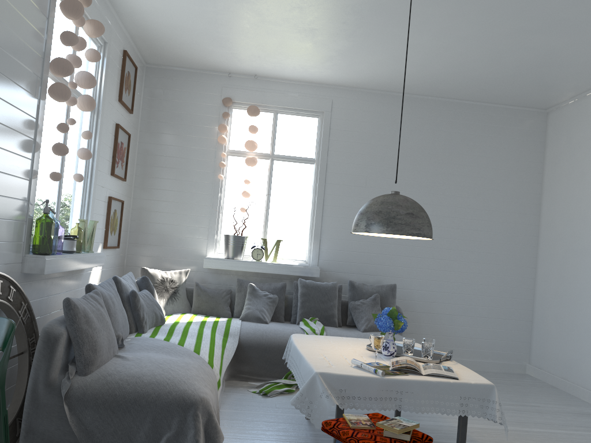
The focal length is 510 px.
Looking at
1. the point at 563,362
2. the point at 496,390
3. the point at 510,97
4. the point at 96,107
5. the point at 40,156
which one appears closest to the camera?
the point at 496,390

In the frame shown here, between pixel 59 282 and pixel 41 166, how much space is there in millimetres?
1036

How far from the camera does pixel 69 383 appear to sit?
10.3ft

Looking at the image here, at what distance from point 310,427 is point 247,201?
3472mm

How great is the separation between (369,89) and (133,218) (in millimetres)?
3596

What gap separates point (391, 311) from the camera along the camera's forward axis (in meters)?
3.69

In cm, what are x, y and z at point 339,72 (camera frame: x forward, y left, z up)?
(640, -55, 198)

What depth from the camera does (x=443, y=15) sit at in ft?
15.3

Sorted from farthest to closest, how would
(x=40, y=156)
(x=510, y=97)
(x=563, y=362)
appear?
(x=510, y=97), (x=563, y=362), (x=40, y=156)

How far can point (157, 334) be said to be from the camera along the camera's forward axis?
4.68 metres

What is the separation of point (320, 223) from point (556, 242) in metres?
3.10

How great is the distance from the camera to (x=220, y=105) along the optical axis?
680cm

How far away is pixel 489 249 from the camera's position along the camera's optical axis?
23.2 feet

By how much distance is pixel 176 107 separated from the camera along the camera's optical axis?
6.76m

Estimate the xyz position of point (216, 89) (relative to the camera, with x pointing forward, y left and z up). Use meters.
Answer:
(6.81, 1.06, 1.88)

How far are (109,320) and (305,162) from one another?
12.8ft

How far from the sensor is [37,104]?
144 inches

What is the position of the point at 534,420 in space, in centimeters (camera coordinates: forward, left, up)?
(488, -228, -181)

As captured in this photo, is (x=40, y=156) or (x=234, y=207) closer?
(x=40, y=156)

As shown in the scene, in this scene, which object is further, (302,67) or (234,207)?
(234,207)

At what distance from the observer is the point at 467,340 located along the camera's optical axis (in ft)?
23.0

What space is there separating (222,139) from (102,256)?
2380 mm

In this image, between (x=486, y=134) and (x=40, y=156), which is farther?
(x=486, y=134)
